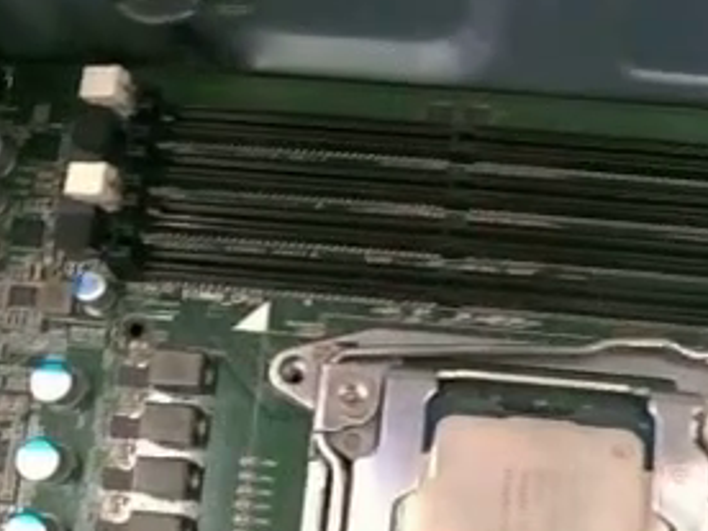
[INFO] estimated depth of the cpu at pixel <537, 522> (cm): 17.8
[INFO] the spot at <260, 309> camera depth (cm): 20.1
[INFO] camera-nearest of the spot at <247, 103> and the spot at <165, 522>: spot at <165, 522>
[INFO] the cpu at pixel <537, 522> → the spot at <360, 262> length (cm): 6.0
[INFO] camera depth of the spot at <360, 262> (cm): 20.1
[INFO] distance the spot at <583, 506> to the spot at <247, 103> (cm): 10.6
[INFO] farther from lens, the spot at <583, 506> or the spot at <178, 170>: spot at <178, 170>
[INFO] camera range to the spot at <327, 275> (cm): 20.2
